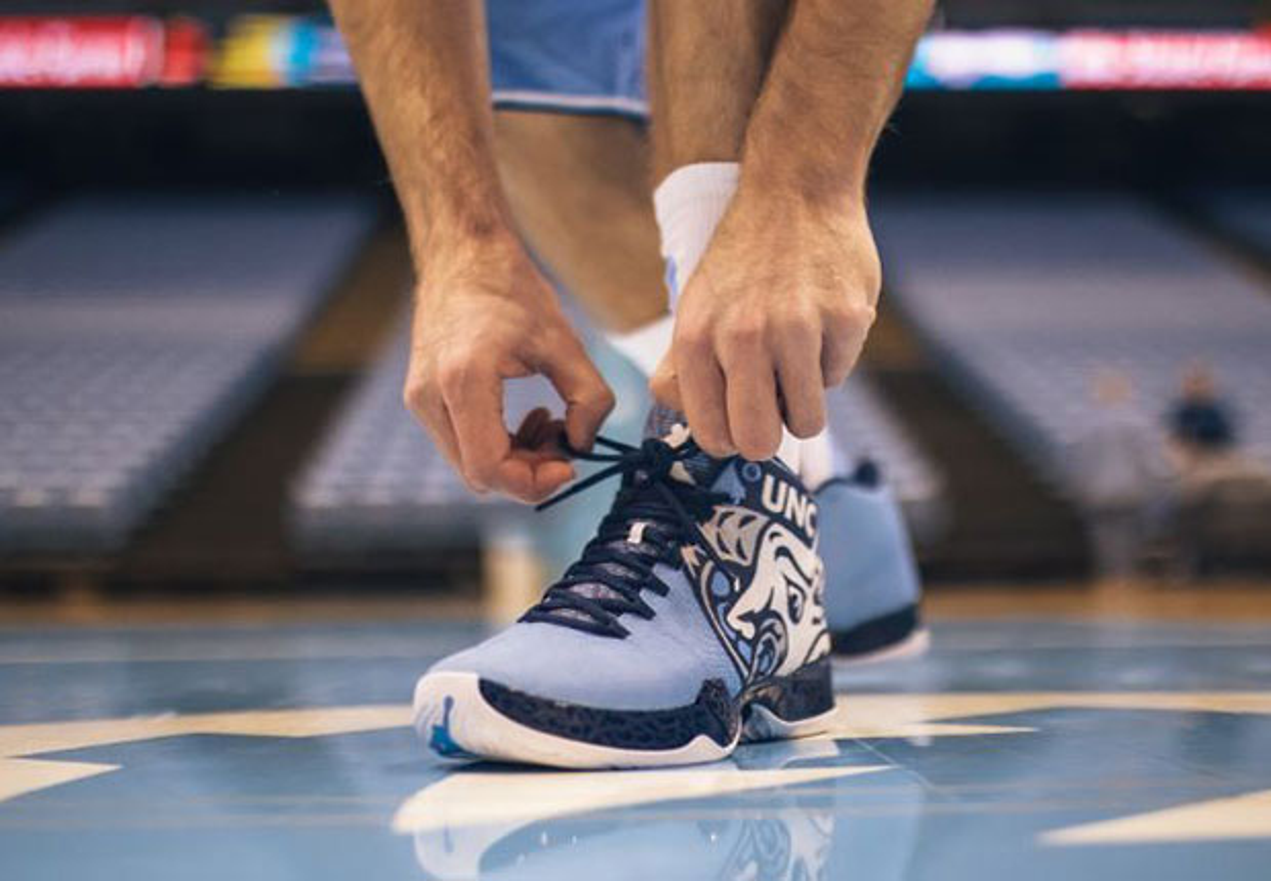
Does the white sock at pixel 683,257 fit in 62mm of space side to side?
No.

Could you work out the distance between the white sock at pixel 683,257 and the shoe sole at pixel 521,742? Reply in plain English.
Straight line: 300mm.

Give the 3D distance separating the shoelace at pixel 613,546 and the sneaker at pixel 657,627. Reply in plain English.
roughly 55mm

